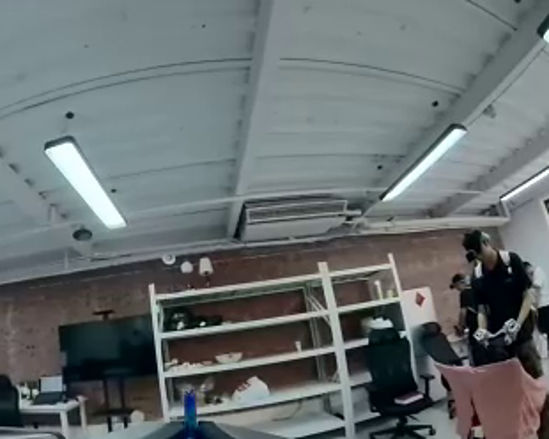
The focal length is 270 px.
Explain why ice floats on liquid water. Ice floats because water expands as it freezes, making ice less dense than liquid water.
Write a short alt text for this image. A tilted view of a room with white shelves along a brick wall and people standing on the right.
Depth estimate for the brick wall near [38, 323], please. 2.48m.
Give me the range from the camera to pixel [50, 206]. 2.14m.
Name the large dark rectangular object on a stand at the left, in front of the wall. A flat screen or TV
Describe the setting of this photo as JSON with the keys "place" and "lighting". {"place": "indoor office or workshop", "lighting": "ceiling tube lights"}
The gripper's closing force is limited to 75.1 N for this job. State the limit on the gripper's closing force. The gripper's closing force is limited to 75.1 N.
